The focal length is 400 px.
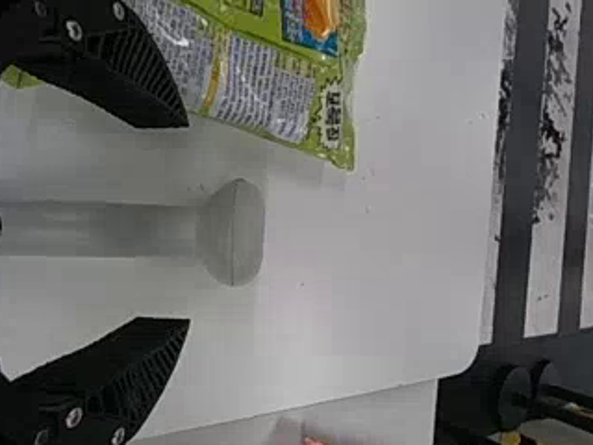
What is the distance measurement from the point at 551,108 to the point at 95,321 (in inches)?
99.63

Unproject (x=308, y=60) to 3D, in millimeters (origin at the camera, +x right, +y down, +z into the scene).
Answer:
(9, -116, 287)

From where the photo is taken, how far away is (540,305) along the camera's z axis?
2129mm

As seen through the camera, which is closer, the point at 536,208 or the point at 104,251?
the point at 104,251

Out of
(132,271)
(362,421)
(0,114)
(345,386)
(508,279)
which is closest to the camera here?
(0,114)

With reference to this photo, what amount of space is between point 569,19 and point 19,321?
2952mm

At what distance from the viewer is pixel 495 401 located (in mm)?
1900

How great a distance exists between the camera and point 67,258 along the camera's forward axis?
25.2 cm

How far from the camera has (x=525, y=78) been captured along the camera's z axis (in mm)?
1971

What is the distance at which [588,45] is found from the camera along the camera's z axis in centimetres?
239.2

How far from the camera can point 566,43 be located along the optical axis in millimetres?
2215

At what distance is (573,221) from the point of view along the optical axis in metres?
2.34

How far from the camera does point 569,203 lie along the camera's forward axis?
7.550 ft

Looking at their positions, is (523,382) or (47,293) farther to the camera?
(523,382)

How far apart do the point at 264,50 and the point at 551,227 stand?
2414 millimetres

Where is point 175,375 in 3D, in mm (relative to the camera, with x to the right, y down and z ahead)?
(-84, 107, 288)

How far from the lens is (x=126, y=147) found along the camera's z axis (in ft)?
0.88

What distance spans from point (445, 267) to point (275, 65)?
304 millimetres

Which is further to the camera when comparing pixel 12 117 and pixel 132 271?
pixel 132 271

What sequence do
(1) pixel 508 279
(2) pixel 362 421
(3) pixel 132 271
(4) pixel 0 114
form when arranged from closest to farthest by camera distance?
(4) pixel 0 114, (3) pixel 132 271, (2) pixel 362 421, (1) pixel 508 279

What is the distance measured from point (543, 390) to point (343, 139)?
2445mm

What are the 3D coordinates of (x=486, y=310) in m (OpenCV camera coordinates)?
(0.895, 0.415, 1.828)

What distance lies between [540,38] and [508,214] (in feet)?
3.26
